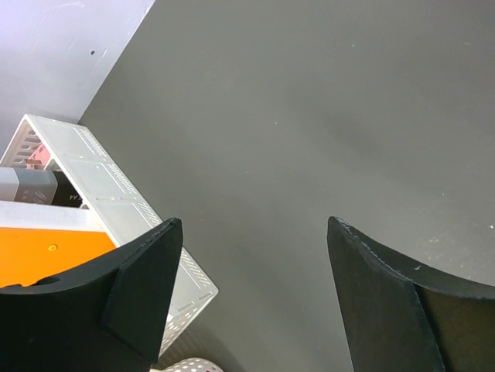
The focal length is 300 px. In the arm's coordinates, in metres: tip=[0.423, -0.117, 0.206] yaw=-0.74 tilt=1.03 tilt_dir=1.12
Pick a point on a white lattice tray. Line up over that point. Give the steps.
White lattice tray: pixel (107, 191)
Spot straight below the gripper: (330, 219)
Offset right in the image ≈ -0.259 m
Offset up in the image ≈ 0.033 m
Image right, in the arm's axes = (cos(yaw), sin(yaw)) = (cos(-0.74), sin(-0.74)) = (0.738, -0.674)
Image up, in the arm's axes = (-sin(yaw), cos(yaw)) = (0.674, 0.738)
Move = offset right × image right + offset up × image up = -0.259 × (0.738, -0.674) + 0.033 × (0.674, 0.738) = (-0.169, 0.199) m
Target = tip + move = (0.423, -0.117) + (-0.169, 0.199) = (0.254, 0.082) m
Distance to move = √((-0.169)² + 0.199²) = 0.261 m
Lined up before the move (within 0.02 m)? 0.261 ≥ 0.02, so no
